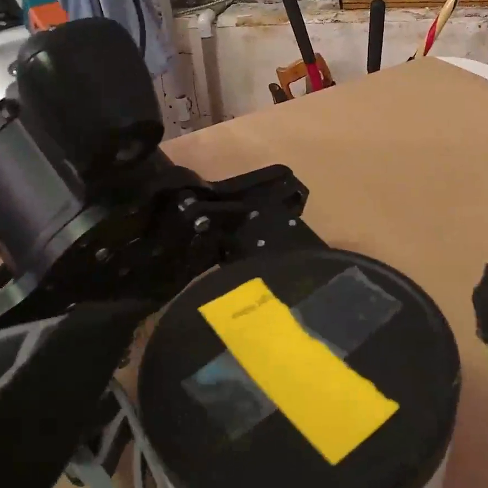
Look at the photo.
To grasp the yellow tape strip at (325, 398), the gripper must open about 1.7 cm.
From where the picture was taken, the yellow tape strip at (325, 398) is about 11.2 cm away.
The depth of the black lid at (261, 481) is 9.8 cm.
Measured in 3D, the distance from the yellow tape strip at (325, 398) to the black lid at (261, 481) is 2.2 cm.
